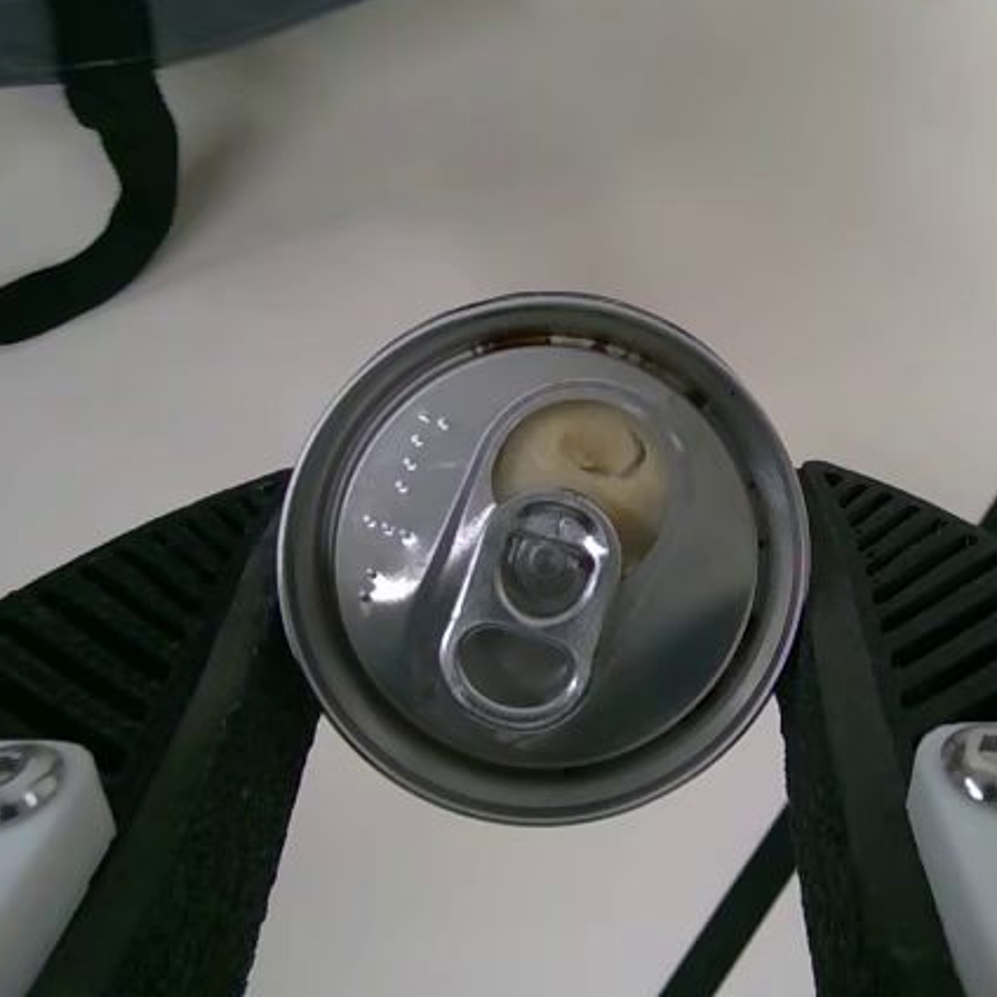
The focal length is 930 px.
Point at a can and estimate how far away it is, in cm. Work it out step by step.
Pixel: (544, 556)
Edge pixels: (419, 326), (667, 791)
Apparent span = sqrt((667 - 419)^2 + (791 - 326)^2) = 527 px
Real span ≈ 5.3 cm
Distance from the camera = focal length * real span / apparent span = 930 * 5.3 / 527 = 9.4 cm
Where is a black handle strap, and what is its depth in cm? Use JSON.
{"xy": [99, 19], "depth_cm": 26.7}
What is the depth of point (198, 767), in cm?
7.3
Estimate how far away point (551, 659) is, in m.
0.092
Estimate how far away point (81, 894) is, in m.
0.062
